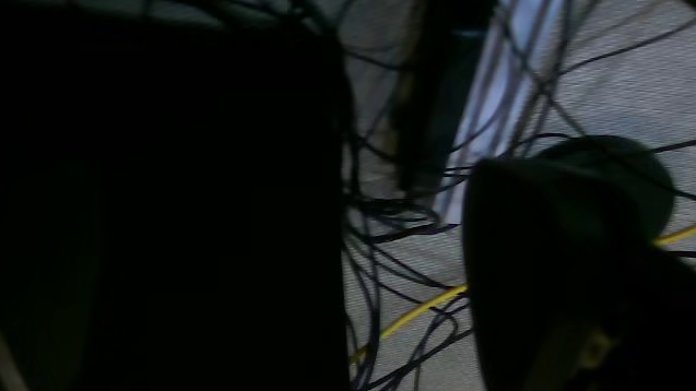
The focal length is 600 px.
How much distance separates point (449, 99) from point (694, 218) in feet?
1.236

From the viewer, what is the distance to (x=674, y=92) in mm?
703

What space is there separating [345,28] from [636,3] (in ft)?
0.973

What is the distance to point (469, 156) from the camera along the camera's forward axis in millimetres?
664

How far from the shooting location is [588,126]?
718 mm

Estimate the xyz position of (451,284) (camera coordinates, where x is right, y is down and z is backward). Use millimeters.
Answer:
(136, 120, -798)

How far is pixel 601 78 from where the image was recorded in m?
0.688

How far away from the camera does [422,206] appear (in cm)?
71.2

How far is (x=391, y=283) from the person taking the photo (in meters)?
0.792

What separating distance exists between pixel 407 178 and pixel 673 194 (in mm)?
331

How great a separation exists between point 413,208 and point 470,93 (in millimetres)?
160

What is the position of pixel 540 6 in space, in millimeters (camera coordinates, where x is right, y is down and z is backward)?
(180, -178, -590)

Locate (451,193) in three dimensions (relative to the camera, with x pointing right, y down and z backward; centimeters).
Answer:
(11.7, -0.1, -69.4)

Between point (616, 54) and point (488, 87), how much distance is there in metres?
0.159

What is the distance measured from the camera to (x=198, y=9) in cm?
60.9

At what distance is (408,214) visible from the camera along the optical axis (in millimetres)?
723

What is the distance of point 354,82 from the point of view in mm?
663

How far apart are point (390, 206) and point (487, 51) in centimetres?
20.8
